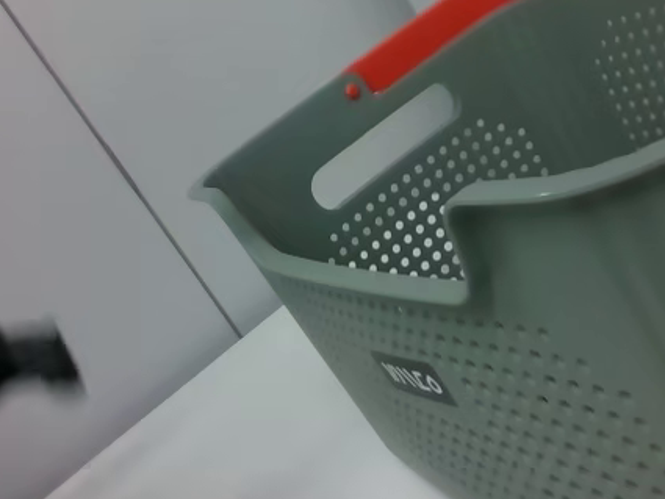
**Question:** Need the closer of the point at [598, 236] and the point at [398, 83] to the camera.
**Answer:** the point at [598, 236]

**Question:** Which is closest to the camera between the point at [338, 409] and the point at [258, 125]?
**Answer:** the point at [338, 409]

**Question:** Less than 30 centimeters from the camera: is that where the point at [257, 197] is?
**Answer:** no

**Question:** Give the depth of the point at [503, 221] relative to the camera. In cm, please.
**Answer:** 25.0 centimeters

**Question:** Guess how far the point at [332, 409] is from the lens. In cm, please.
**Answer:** 65.0 centimeters

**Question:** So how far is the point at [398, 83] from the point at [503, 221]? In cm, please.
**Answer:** 32.7 centimeters

